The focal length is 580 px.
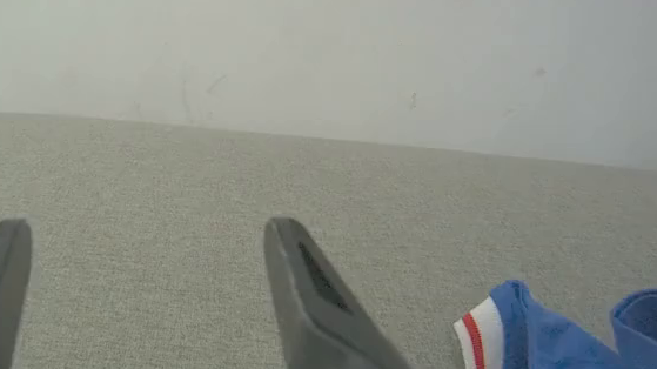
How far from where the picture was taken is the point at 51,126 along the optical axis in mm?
493

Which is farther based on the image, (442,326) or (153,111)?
(153,111)

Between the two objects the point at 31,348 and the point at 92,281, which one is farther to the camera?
the point at 92,281

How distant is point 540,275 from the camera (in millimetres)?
381

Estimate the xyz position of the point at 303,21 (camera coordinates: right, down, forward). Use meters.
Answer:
(-0.026, -0.176, 0.638)

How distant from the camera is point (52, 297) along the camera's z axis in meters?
0.291

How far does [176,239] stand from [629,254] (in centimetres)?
28.1

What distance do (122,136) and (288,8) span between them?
0.246 metres

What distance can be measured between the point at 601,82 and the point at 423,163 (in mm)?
321

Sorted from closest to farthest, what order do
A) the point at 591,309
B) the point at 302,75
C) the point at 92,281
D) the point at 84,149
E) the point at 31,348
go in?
1. the point at 31,348
2. the point at 92,281
3. the point at 591,309
4. the point at 84,149
5. the point at 302,75

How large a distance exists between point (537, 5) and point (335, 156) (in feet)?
1.018

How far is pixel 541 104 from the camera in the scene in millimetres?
725

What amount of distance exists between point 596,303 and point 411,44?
0.375 meters

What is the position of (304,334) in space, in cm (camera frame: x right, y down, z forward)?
(-0.3, 2.0, 8.3)

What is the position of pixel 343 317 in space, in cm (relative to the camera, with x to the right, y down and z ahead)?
(0.2, 1.8, 8.4)

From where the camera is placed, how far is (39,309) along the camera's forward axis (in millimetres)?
282

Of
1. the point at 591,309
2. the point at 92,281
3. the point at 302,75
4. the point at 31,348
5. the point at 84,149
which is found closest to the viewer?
the point at 31,348

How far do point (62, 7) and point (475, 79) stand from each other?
466 mm

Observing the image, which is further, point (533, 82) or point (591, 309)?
point (533, 82)

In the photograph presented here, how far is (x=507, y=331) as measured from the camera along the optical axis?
10.87 inches

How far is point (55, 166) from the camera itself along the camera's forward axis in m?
0.422

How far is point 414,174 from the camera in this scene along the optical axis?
48.1 centimetres

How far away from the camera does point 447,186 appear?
0.469 m
